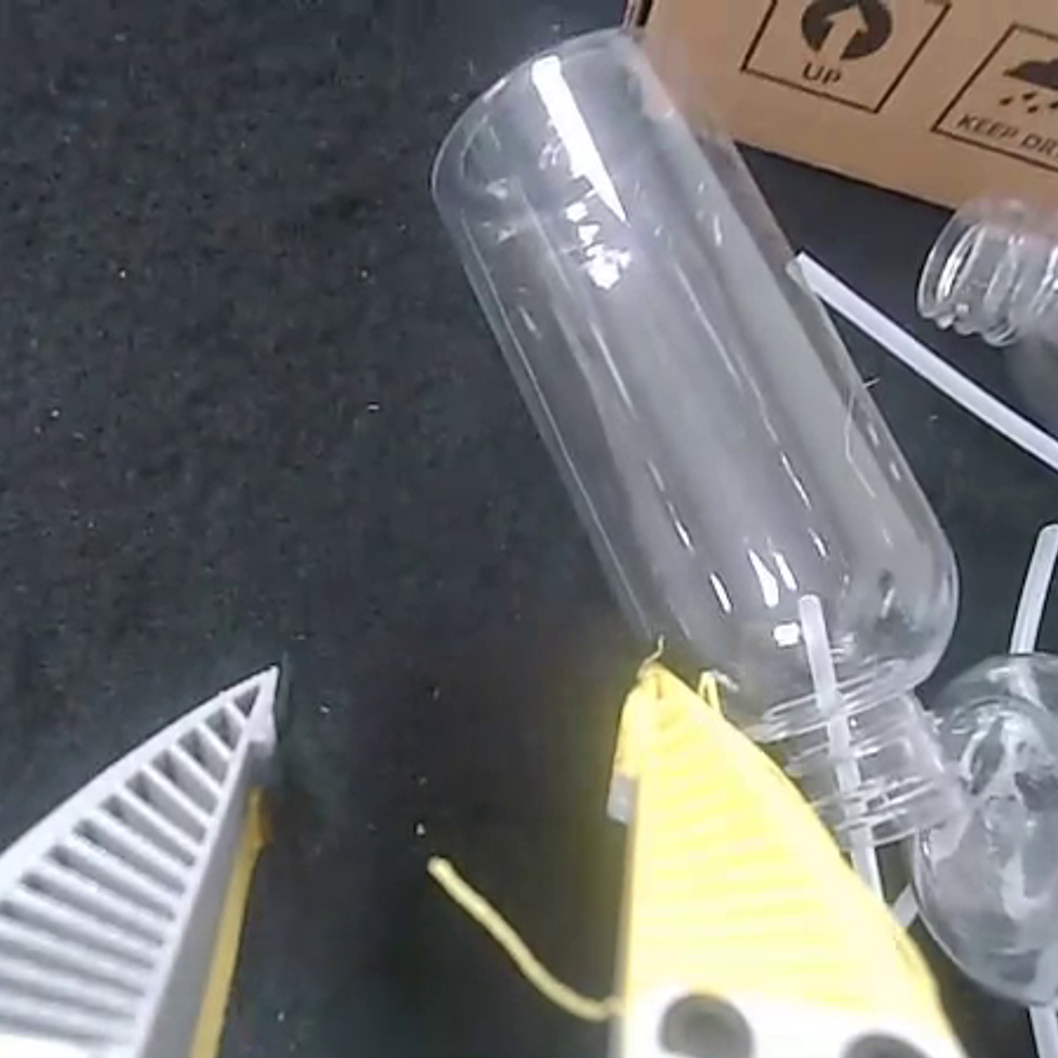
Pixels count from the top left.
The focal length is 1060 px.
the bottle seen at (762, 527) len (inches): 4.5
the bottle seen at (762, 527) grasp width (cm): 4.1
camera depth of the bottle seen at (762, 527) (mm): 135
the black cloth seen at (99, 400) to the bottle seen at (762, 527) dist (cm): 10.5
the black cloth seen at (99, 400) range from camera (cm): 17.5
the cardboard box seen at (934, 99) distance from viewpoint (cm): 16.2
